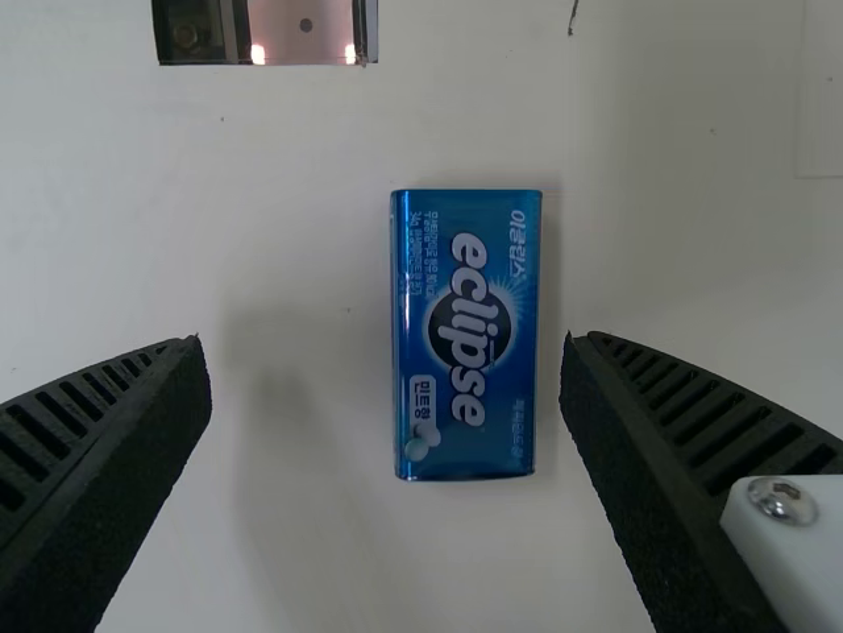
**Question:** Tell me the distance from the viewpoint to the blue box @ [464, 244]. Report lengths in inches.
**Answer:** 5.2 in.

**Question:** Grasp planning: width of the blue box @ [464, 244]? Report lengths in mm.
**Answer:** 38 mm.

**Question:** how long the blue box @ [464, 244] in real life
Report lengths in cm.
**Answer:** 7.6 cm.

